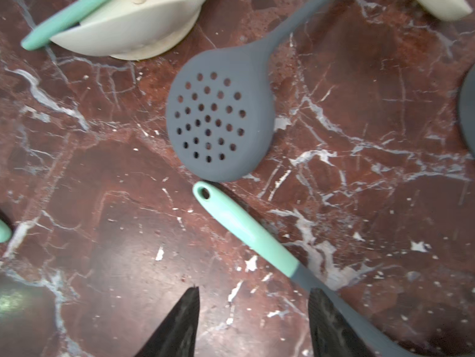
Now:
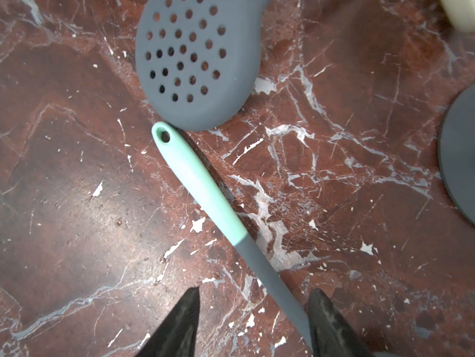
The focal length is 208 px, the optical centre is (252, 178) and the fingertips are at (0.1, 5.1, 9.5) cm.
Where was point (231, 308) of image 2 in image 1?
[301, 336]
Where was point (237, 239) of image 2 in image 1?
[291, 269]
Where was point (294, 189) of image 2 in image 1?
[331, 208]
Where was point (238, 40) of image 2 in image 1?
[254, 99]
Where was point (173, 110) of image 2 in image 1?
[209, 169]
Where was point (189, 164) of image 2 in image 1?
[232, 212]
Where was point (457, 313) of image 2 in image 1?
out of view
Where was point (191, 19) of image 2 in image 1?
[210, 93]
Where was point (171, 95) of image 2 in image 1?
[205, 158]
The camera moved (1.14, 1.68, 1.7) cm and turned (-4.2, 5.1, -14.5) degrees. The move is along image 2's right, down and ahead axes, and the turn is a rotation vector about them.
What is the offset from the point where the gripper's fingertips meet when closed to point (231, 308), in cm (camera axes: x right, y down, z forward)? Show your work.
Same point in image 1: (301, 336)
Lens distortion: small, but non-square pixels can throw off triangulation
Depth by eye ≈ 16.5 cm
Right of the camera ≈ -1.6 cm
Down from the camera ≈ 9.6 cm
From the fingertips = (right, down, depth) − fingertips = (-1.6, 9.6, 16.5) − (0.1, 5.1, 9.5) = (-1.7, 4.5, 7.0) cm
Is that point where the fingertips would close? no
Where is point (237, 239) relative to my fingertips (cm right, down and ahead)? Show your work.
Same point in image 1: (291, 269)
Lens distortion: small, but non-square pixels can throw off triangulation
Depth by eye ≈ 15.8 cm
Right of the camera ≈ -1.1 cm
Down from the camera ≈ 4.3 cm
From the fingertips = (right, down, depth) − fingertips = (-1.1, 4.3, 15.8) − (0.1, 5.1, 9.5) = (-1.2, -0.8, 6.3) cm
Is that point where the fingertips would close? no
